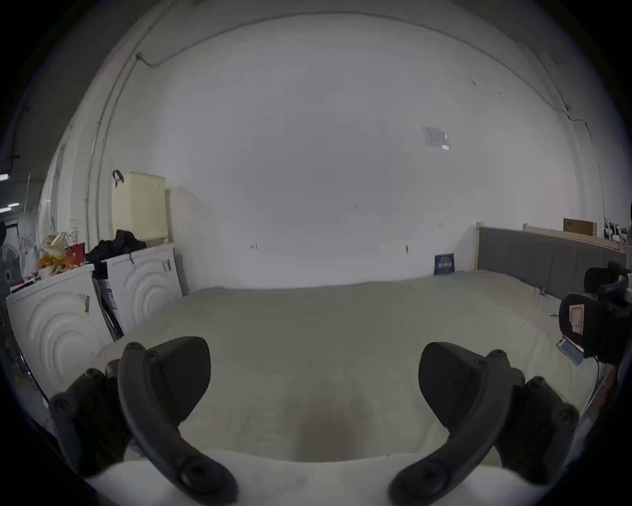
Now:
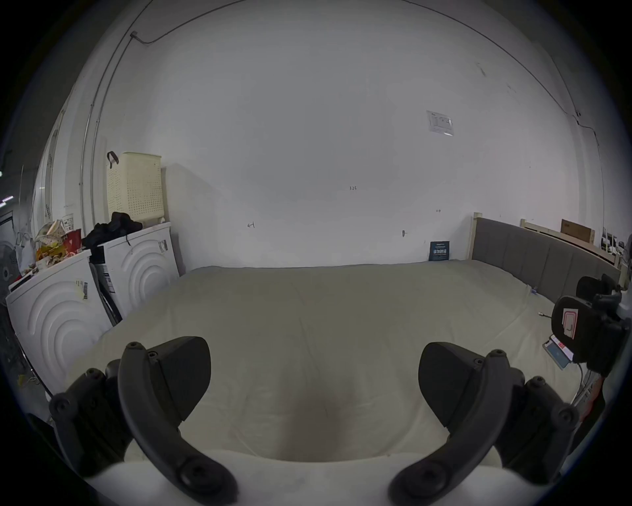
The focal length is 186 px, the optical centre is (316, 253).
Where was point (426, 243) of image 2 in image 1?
[431, 257]
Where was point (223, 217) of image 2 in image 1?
[226, 239]
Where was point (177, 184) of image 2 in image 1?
[181, 205]
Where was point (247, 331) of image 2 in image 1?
[249, 350]
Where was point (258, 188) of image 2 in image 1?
[261, 209]
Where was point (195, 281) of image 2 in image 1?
[198, 301]
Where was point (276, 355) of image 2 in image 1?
[279, 374]
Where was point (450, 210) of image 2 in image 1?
[452, 222]
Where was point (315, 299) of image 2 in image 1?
[319, 318]
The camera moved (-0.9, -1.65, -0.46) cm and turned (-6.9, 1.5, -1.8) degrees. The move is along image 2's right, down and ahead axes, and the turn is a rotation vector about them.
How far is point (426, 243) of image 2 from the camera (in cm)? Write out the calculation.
Same point in image 1: (431, 257)
Lens distortion: too large to triangulate
Depth ≈ 113.4 cm
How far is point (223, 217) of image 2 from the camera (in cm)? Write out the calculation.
Same point in image 1: (226, 239)
Lens distortion: too large to triangulate
Depth ≈ 111.8 cm
